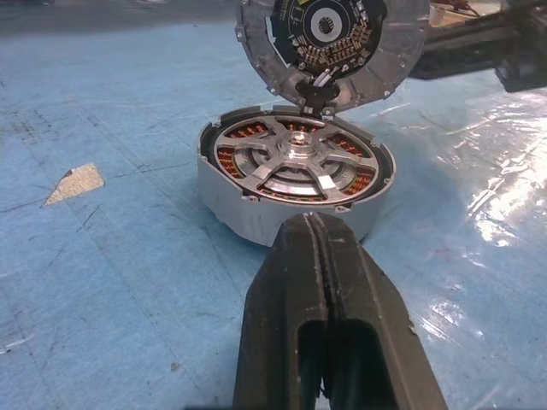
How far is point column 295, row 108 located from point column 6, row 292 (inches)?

Roughly 5.9 inches in a straight line.

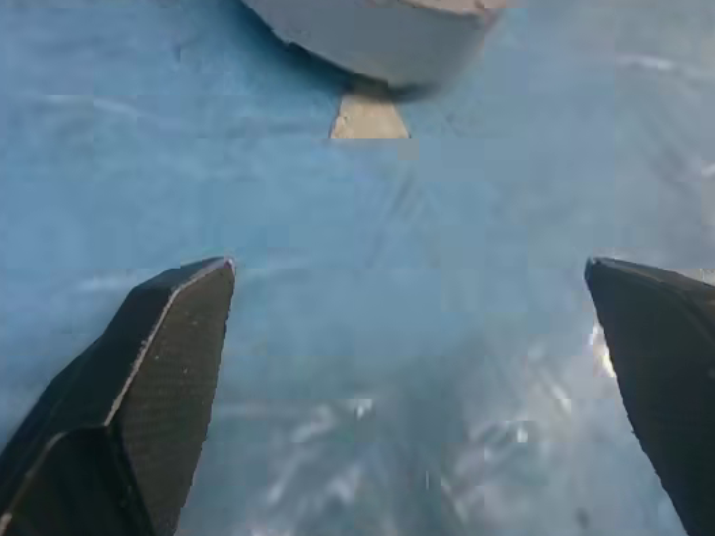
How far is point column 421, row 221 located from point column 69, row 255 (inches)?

Roughly 3.4 inches in a straight line.

